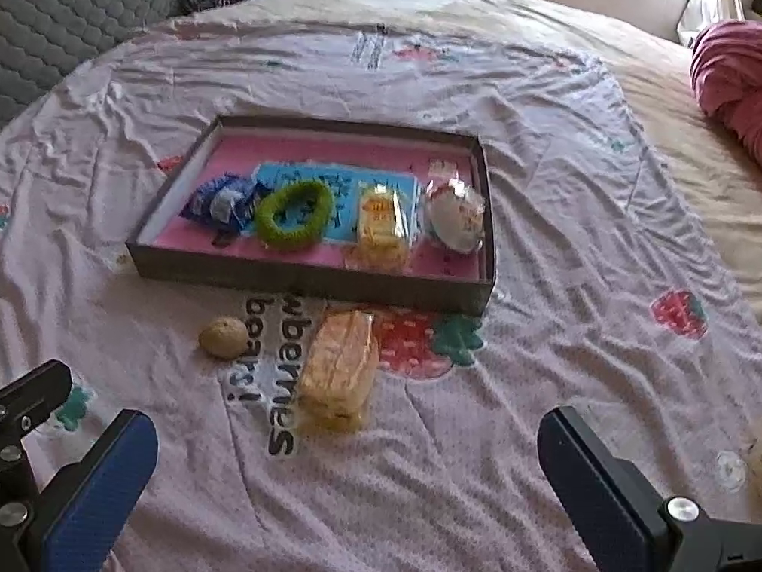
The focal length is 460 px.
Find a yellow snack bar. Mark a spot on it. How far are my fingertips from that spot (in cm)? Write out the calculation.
Where the fingertips would meet: at (354, 406), depth: about 12.9 cm
Yellow snack bar: at (344, 356), depth: about 28.6 cm
Ahead = object depth - fingertip depth = 28.6 - 12.9 = 15.7 cm
Right of the fingertips: about -0.5 cm
Down from the fingertips: about 1.1 cm
Distance = sqrt(ahead^2 + right^2 + down^2) = sqrt(15.7^2 + (-0.5)^2 + 1.1^2) = 15.7 cm
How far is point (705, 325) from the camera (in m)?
0.33
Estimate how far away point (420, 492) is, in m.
0.24
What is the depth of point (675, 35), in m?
2.06
